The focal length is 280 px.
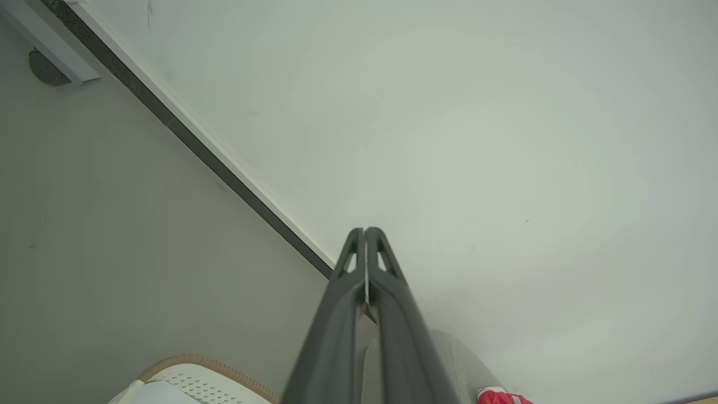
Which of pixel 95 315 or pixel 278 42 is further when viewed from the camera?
pixel 278 42

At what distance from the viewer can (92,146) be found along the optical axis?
0.485 m

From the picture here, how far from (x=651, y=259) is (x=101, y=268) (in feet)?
4.223

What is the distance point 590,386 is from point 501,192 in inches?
45.05

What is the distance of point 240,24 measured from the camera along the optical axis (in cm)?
51.5

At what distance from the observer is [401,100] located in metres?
0.571

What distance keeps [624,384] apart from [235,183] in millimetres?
1737

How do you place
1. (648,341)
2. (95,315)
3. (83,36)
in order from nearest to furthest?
(95,315)
(83,36)
(648,341)

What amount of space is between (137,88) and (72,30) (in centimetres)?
15.7

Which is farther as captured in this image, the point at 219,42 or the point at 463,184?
the point at 463,184

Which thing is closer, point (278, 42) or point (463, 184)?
point (278, 42)

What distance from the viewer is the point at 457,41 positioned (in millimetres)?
504

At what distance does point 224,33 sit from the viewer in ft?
1.723

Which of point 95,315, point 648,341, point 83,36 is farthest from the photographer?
point 648,341

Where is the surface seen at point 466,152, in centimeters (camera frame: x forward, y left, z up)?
(62.1, -24.6, 14.1)

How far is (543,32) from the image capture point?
0.483 meters

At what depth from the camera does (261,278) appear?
68.1 centimetres

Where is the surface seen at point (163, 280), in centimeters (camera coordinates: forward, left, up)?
(49.2, 36.0, -12.2)

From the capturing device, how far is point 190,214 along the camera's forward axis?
60.2 cm

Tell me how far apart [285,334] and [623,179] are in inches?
35.03

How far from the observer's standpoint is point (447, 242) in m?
0.768

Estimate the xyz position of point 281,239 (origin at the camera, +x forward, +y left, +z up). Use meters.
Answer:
(0.808, 0.230, -0.074)

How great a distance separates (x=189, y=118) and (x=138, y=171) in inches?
6.62
